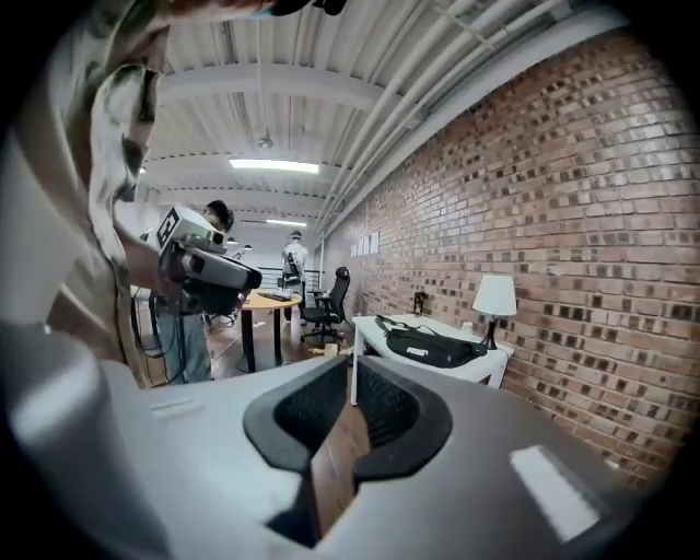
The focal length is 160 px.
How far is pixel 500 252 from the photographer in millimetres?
721

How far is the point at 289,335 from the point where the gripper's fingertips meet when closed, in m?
2.63

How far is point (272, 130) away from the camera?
1.74 m

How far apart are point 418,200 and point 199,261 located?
1.62 metres

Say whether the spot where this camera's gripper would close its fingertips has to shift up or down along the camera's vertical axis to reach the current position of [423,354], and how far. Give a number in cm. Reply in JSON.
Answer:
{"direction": "down", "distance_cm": 25.3}

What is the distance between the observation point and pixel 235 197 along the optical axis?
3480 millimetres

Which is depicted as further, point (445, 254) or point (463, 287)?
point (445, 254)

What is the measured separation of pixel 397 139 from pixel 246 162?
1.89m

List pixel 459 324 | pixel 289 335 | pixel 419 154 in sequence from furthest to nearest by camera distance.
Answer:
pixel 289 335 → pixel 419 154 → pixel 459 324

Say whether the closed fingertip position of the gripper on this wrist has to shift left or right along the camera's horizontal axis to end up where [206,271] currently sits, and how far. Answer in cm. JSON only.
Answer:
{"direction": "left", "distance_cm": 17.4}

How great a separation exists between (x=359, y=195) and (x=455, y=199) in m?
2.19

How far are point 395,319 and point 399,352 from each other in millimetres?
529

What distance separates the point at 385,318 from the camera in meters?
1.09

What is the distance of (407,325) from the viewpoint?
3.247 ft

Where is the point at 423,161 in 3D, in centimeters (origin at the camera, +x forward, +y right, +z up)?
(130.0, 66.9, 107.0)

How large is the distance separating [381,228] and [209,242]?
2.03 metres

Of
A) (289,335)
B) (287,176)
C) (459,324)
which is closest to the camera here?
(459,324)

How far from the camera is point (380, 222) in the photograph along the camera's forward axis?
2.11 metres

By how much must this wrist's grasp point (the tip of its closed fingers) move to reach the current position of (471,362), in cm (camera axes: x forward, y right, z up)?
(42.6, 48.6, -29.7)

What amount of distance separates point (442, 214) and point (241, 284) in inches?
52.89

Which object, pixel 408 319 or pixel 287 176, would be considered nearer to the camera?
pixel 408 319

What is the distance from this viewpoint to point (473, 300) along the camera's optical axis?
2.880ft

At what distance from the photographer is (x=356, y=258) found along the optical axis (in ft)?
9.49

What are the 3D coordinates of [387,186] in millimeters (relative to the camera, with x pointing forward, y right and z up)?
(1941, 452, 1137)

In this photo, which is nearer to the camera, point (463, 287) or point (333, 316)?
point (463, 287)

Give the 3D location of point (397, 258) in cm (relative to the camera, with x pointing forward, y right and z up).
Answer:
(170.0, 47.6, 17.7)

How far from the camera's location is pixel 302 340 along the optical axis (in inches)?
89.19
